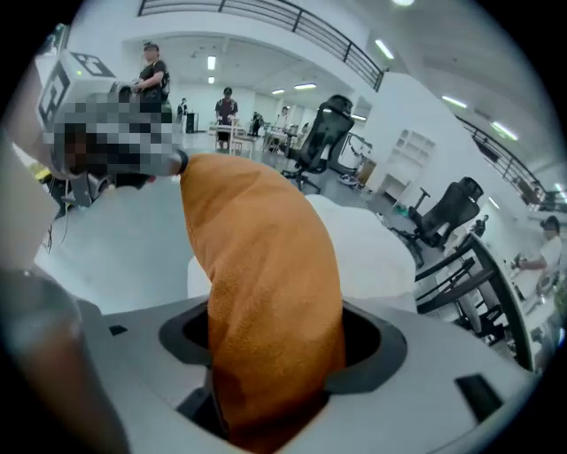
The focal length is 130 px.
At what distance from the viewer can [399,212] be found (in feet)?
8.470

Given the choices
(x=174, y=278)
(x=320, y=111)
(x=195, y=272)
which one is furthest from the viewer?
(x=320, y=111)

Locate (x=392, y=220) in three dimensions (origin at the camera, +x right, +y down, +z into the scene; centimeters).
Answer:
(209.5, -16.7, 204.5)

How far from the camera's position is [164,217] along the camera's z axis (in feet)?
2.814

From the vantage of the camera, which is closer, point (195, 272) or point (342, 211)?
point (195, 272)

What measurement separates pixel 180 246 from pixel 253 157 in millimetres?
2271

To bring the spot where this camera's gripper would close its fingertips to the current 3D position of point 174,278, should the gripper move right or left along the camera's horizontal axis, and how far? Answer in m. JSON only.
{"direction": "left", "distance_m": 0.561}

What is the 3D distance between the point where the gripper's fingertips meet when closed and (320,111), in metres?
1.461

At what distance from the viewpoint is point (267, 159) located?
2.502 metres

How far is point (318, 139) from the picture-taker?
46.75 inches

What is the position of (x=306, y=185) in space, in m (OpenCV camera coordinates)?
(0.397, -0.633, 1.871)

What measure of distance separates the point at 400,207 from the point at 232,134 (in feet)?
13.953

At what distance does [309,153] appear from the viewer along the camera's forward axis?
129.1 centimetres

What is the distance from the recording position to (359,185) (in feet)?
8.683

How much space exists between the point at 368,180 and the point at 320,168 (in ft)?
8.930

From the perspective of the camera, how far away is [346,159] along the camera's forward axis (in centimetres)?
301.0

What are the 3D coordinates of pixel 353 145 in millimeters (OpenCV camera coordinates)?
(1835, -2088, 2788)

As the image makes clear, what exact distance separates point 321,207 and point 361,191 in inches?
106.41

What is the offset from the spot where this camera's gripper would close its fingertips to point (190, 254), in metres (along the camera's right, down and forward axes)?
(-0.540, 0.097, 0.618)

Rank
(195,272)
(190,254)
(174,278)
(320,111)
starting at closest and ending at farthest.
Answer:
1. (195,272)
2. (174,278)
3. (190,254)
4. (320,111)

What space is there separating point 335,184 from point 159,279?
2.802 m

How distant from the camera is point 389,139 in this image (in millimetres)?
2632

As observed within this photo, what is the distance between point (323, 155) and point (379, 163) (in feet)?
9.344

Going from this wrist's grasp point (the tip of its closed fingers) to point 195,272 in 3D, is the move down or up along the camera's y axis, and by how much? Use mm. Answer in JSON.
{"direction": "down", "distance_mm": 105}

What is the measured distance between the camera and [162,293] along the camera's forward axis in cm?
51.3
